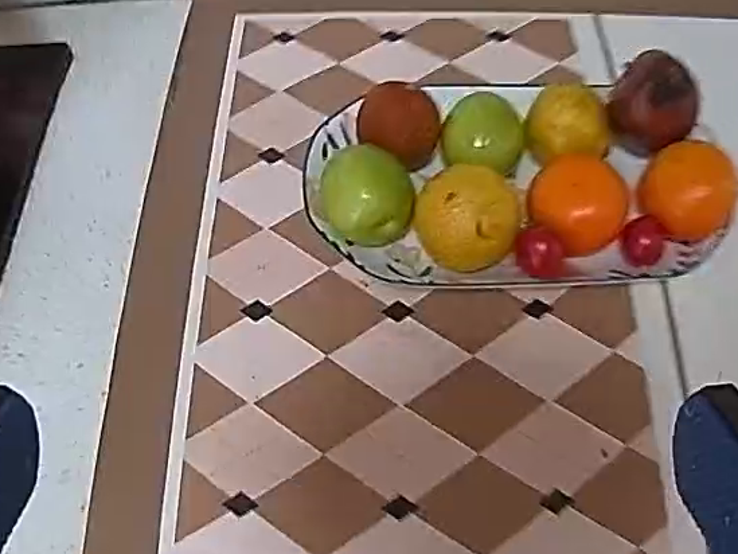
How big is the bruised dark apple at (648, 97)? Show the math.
Actual size ≈ 5.7 cm
Edge pixels: (625, 68), (682, 138)
Apparent size = √((682 - 625)² + (138 - 68)²) = 90 px
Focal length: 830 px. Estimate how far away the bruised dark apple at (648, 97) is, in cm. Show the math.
Depth = focal length × actual size / apparent size = 830 × 5.7 / 90 = 52.6 cm
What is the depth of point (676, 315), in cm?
47.1
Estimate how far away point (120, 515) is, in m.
0.402
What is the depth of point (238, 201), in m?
0.538
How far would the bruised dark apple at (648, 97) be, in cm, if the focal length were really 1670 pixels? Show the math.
Depth = focal length × actual size / apparent size = 1670 × 5.7 / 90 = 105.8 cm
